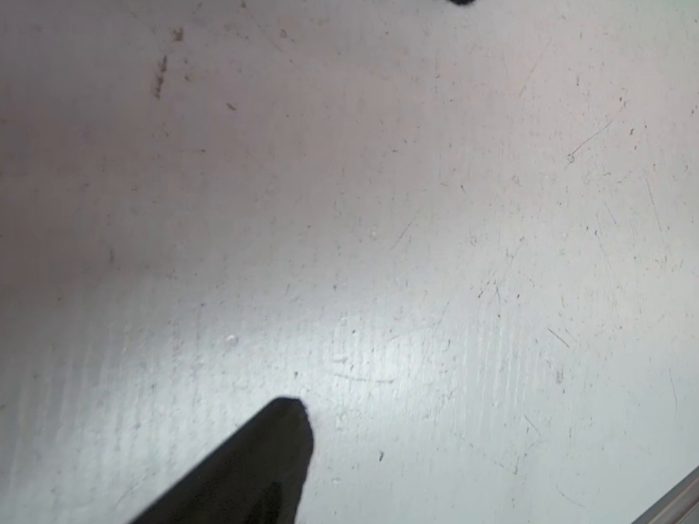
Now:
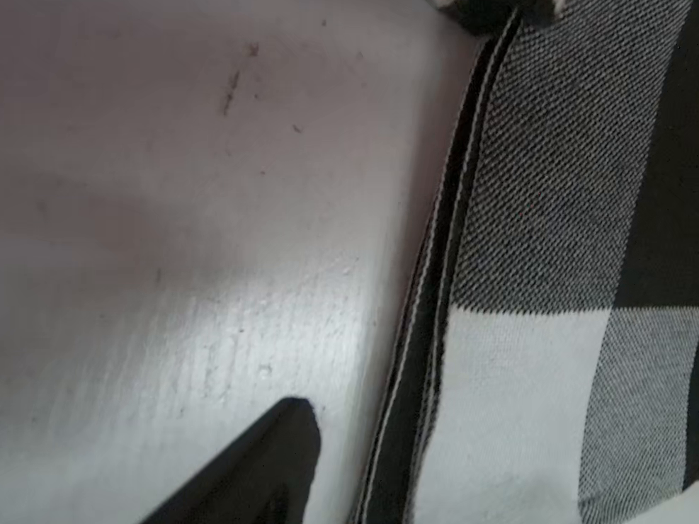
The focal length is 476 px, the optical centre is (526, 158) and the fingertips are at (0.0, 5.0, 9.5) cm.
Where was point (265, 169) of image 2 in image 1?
[205, 147]
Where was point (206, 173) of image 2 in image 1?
[146, 154]
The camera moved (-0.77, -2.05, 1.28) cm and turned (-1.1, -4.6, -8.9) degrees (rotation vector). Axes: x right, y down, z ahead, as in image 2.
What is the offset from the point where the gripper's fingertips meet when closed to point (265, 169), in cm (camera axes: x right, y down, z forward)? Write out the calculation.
Same point in image 1: (205, 147)
Lens distortion: small
Without the rotation = (205, 147) rotated by (1.1, 4.6, 8.9) degrees = (263, 94)
Parallax in y = 94 - 169 = -75 px
Pixels from centre = 94 - 158 = -64 px
Depth = (focal length * move down - pixels from centre * move ahead) / parallax = (476 * (-2.05) - (-64) * 1.28) / (-75) = (-975.8 - (-81.92)) / (-75) = -893.88 / (-75) = 11.9 cm
Right of the camera = (x - centre x) * depth / focal length = (265 - 526) * 11.9 / 476 = -6.5 cm
Down from the camera = (y - centre y) * depth / focal length = (169 - 158) * 11.9 / 476 = 0.3 cm
Offset = (right, down, depth) - fingertips = (-6.5, 0.3, 11.9) - (0.0, 5.0, 9.5) = (-6.5, -4.7, 2.4) cm
Between the fingers? no
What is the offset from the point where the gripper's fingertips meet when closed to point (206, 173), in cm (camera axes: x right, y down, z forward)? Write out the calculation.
Same point in image 1: (146, 154)
Lens distortion: small
Without the rotation = (146, 154) rotated by (1.1, 4.6, 8.9) degrees = (210, 93)
Parallax in y = 93 - 173 = -80 px
Pixels from centre = 93 - 158 = -65 px
Depth = (focal length * move down - pixels from centre * move ahead) / parallax = (476 * (-2.05) - (-65) * 1.28) / (-80) = (-975.8 - (-83.2)) / (-80) = -892.6 / (-80) = 11.2 cm
Right of the camera = (x - centre x) * depth / focal length = (206 - 526) * 11.2 / 476 = -7.5 cm
Down from the camera = (y - centre y) * depth / focal length = (173 - 158) * 11.2 / 476 = 0.4 cm
Offset = (right, down, depth) - fingertips = (-7.5, 0.4, 11.2) - (0.0, 5.0, 9.5) = (-7.5, -4.6, 1.7) cm
Between the fingers? no
